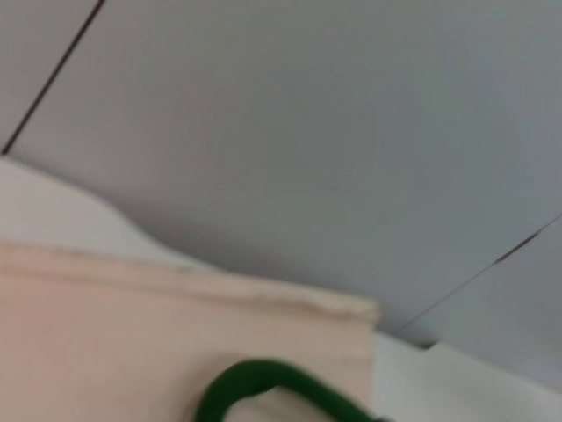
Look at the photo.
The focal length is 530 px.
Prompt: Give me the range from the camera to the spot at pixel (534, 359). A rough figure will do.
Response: 60 centimetres.

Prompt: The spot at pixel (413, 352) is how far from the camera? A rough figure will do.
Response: 56 centimetres.

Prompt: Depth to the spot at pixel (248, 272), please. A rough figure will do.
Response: 49 centimetres.

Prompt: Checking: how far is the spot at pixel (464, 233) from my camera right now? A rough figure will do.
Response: 47 centimetres.

